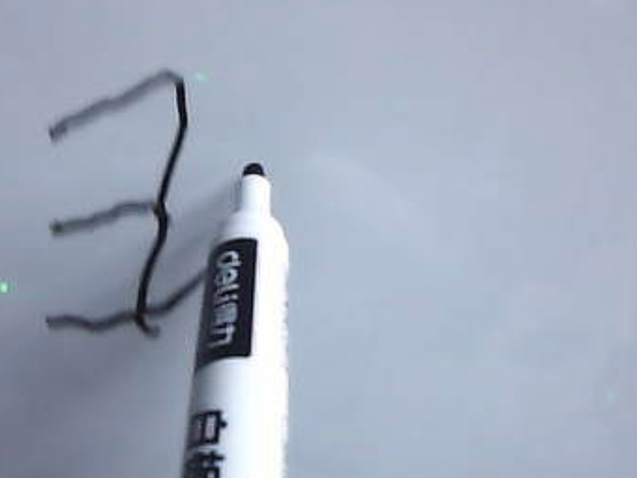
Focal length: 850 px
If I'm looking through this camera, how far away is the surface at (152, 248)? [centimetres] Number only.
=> 19.8
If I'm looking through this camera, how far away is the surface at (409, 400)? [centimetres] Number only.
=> 19.4
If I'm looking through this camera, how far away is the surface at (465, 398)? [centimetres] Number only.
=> 19.1
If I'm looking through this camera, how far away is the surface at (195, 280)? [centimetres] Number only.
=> 19.8
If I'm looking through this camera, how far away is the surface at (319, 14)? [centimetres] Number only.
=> 17.5
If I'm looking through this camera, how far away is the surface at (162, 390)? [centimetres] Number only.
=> 20.7
